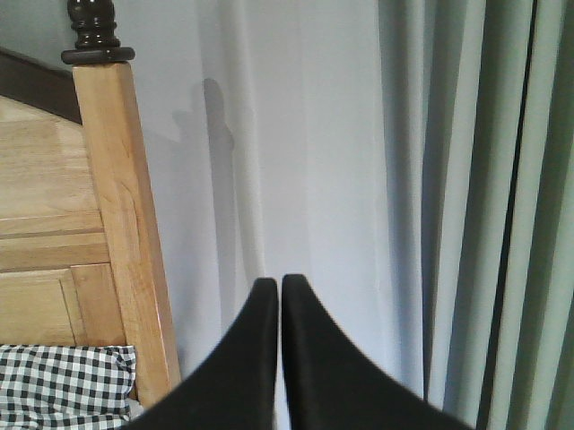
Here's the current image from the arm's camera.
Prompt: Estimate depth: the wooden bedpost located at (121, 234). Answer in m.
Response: 0.666 m

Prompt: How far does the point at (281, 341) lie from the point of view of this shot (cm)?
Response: 10.9 cm

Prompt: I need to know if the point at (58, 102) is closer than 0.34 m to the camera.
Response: no

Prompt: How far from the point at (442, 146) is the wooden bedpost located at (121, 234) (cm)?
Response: 59.3 cm

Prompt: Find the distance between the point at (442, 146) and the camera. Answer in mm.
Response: 848 mm

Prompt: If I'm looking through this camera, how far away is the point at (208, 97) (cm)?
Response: 75.5 cm

